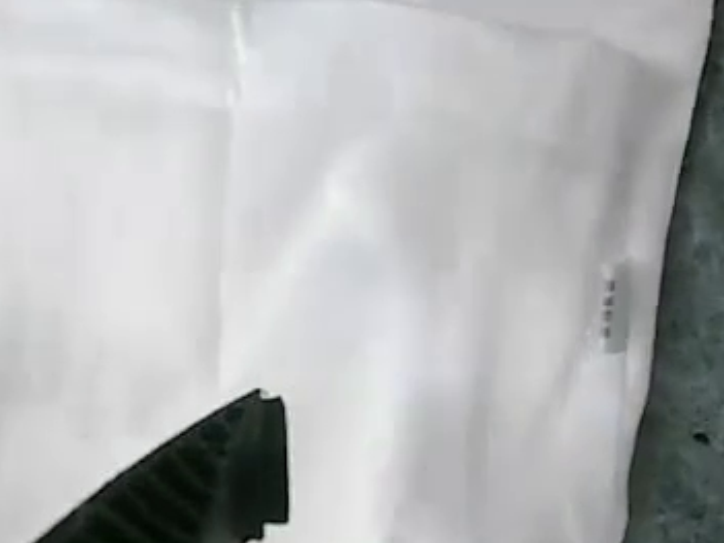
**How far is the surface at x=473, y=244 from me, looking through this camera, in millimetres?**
About 170 mm.

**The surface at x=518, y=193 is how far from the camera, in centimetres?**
About 16.7 cm.

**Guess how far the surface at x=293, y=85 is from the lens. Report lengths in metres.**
About 0.172 m.

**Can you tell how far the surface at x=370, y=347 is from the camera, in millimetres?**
About 176 mm.

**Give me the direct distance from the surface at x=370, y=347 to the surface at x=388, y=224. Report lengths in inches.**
About 0.9 in.

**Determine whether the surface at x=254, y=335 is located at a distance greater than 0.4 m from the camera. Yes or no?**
No.

